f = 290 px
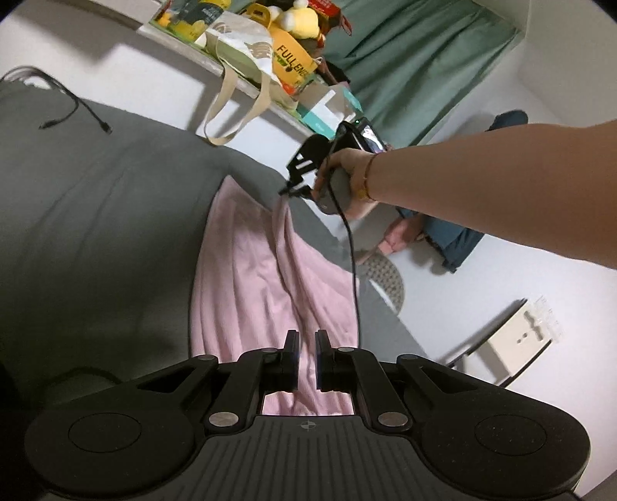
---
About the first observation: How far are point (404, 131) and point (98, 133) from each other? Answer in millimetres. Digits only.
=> 1316
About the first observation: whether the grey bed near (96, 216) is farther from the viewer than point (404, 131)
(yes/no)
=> no
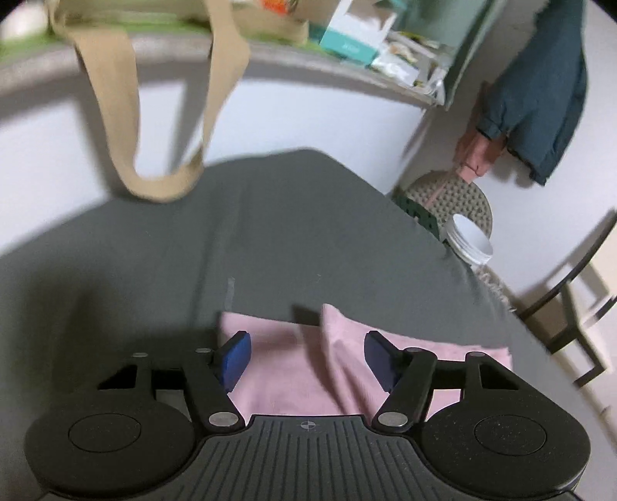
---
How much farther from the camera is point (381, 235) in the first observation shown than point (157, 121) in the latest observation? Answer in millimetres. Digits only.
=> 1563
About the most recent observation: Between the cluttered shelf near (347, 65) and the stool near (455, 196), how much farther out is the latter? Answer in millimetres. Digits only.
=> 907
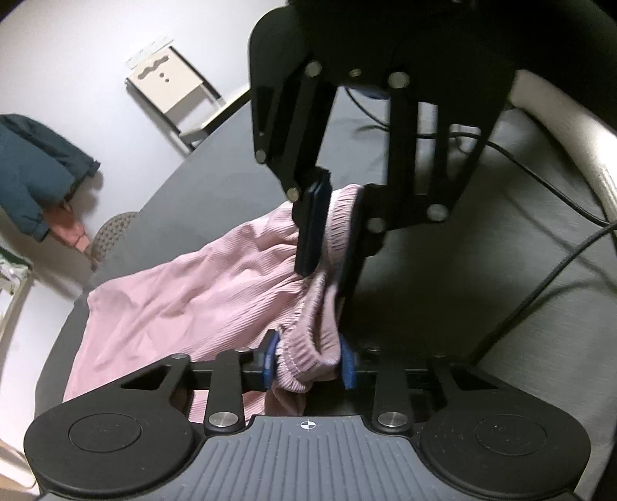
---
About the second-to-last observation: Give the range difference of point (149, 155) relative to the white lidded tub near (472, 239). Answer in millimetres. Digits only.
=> -863
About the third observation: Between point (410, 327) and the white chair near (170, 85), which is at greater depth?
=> white chair near (170, 85)
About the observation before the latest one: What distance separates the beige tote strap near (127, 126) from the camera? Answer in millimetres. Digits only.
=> 181
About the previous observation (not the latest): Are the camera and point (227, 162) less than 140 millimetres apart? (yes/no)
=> no
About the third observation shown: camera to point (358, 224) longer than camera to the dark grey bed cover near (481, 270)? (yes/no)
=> no
